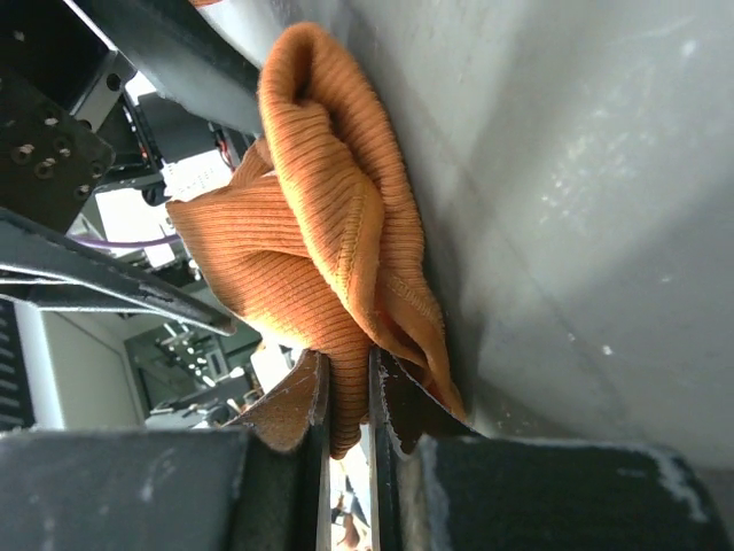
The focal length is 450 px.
Query: Please tell me the depth of pixel (491, 367) as seen from the camera.
(A) 48 millimetres (B) 198 millimetres (C) 402 millimetres (D) 98 millimetres
Result: (D) 98 millimetres
Query: Judging by depth only, is pixel (377, 41) nearer to the viewer than pixel (203, 149)?
(A) No (B) Yes
Result: (B) Yes
Query: closer to camera: pixel (193, 444) or pixel (626, 390)?
(A) pixel (193, 444) (B) pixel (626, 390)
Result: (A) pixel (193, 444)
